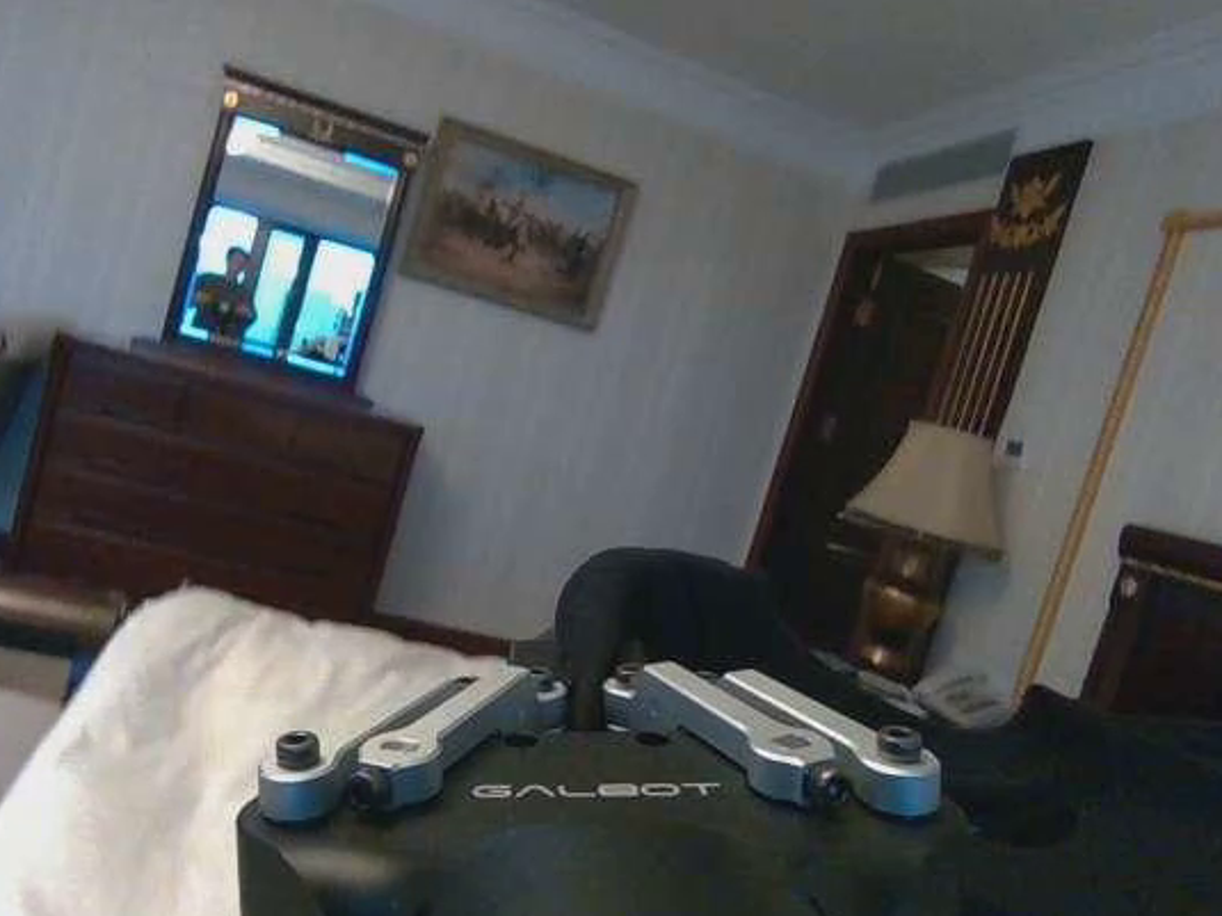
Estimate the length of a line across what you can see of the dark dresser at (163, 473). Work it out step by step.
Physical span ≈ 112.4 cm
Endpoints: (36, 445), (392, 525)
Span in the image = √((392 - 36)² + (525 - 445)²) = 365 px
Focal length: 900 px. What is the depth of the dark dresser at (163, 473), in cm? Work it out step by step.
Depth = focal length · physical span / span in the image = 900 · 112.4 / 365 = 277.2 cm
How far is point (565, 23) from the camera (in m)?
3.391
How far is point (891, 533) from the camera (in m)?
2.595
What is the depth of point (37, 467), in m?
2.757
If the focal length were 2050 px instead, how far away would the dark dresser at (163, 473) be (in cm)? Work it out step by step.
Depth = focal length · physical span / span in the image = 2050 · 112.4 / 365 = 631.3 cm
